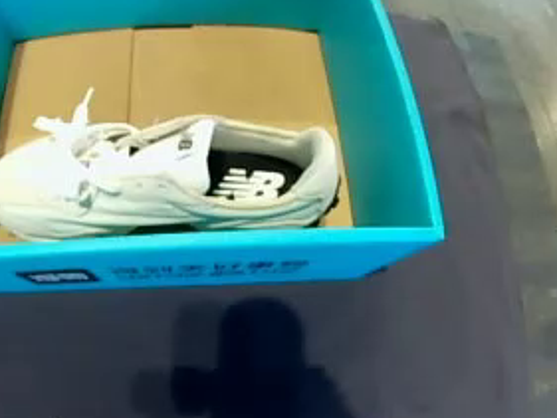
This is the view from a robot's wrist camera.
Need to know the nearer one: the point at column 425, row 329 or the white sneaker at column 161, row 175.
the white sneaker at column 161, row 175

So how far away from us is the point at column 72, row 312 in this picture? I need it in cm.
32.4 cm

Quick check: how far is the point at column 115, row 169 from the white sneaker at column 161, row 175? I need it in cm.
3.7 cm

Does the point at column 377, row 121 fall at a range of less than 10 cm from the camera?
no

